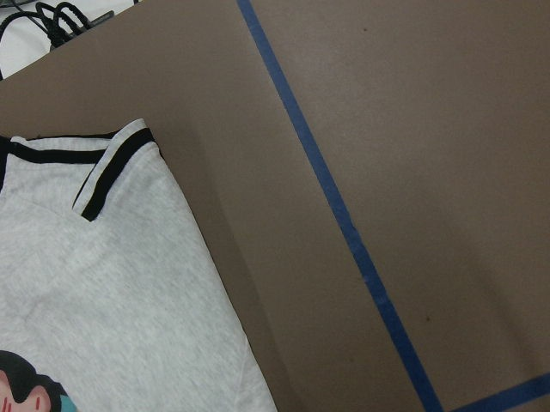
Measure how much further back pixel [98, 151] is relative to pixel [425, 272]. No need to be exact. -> Close to 0.07 metres.
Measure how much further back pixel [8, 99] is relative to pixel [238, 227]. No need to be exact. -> Close to 0.08 metres.
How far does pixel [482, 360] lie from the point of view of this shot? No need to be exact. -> The camera is 0.24 metres from pixel [482, 360].
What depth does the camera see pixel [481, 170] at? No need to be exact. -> The depth is 0.27 metres.
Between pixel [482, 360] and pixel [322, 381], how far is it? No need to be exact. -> Roughly 0.10 metres in a straight line.
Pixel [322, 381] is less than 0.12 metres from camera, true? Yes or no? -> No.
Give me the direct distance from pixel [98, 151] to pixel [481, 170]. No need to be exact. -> They're about 0.29 metres apart.
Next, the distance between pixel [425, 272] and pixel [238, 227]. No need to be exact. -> They're about 0.13 metres apart.
